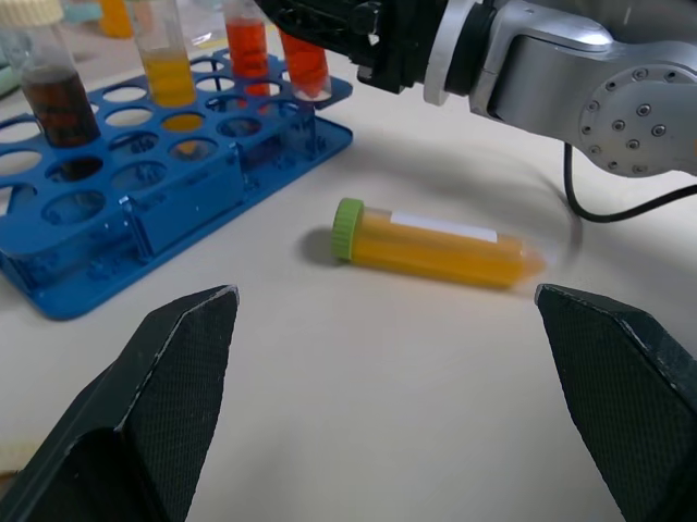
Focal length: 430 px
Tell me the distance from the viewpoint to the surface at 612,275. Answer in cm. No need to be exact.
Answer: 24 centimeters
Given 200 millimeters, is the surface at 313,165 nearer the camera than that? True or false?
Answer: False
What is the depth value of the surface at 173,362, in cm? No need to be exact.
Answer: 7 centimeters
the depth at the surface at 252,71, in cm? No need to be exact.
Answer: 33 centimeters
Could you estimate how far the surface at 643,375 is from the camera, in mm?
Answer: 66 millimeters
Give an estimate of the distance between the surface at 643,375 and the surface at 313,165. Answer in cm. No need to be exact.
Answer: 28 centimeters
